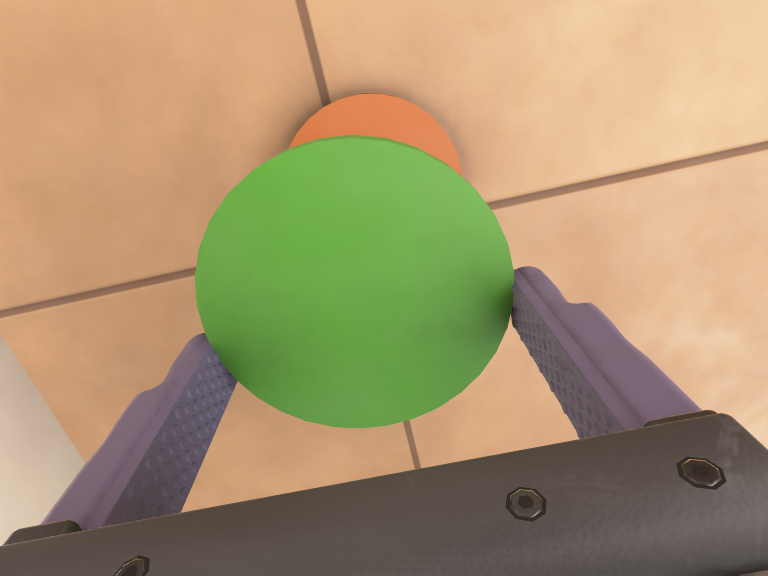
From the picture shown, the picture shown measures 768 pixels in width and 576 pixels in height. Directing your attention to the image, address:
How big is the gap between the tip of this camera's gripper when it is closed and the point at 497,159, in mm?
133

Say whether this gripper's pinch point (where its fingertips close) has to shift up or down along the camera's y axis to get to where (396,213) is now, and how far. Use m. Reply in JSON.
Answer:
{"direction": "up", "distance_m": 0.034}

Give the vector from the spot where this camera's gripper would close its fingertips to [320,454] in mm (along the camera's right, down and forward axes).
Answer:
(-38, 102, 163)

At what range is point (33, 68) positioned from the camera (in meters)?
0.213

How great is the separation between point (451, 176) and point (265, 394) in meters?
0.091

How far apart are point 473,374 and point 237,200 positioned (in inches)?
3.57

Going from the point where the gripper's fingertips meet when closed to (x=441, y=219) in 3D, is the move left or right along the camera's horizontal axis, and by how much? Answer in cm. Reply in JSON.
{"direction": "right", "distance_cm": 2.2}

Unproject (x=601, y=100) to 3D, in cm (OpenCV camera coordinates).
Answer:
(10.8, -9.3, 22.7)

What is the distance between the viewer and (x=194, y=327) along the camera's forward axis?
0.891ft

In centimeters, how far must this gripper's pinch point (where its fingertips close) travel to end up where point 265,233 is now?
4.6

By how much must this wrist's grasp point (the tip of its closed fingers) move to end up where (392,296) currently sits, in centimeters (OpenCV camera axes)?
(0.8, -1.0, -1.4)

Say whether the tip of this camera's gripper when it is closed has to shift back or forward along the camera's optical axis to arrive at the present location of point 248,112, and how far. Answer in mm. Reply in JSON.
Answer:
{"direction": "forward", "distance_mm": 72}

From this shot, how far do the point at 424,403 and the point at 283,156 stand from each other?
91mm

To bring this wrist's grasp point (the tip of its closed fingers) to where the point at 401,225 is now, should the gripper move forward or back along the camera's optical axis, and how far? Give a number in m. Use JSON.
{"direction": "back", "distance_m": 0.023}

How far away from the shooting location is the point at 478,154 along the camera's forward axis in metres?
0.236

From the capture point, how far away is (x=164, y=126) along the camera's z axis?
225 mm

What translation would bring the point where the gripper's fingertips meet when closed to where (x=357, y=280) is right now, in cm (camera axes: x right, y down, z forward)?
(-0.2, -1.5, -1.7)

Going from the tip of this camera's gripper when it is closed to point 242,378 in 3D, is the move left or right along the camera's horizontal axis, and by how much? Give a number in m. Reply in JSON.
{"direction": "left", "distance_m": 0.040}

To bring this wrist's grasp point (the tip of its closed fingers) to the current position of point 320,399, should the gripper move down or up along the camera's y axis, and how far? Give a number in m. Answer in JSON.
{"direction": "down", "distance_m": 0.024}

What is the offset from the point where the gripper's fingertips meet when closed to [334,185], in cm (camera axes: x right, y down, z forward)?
(-0.8, -4.1, -2.8)
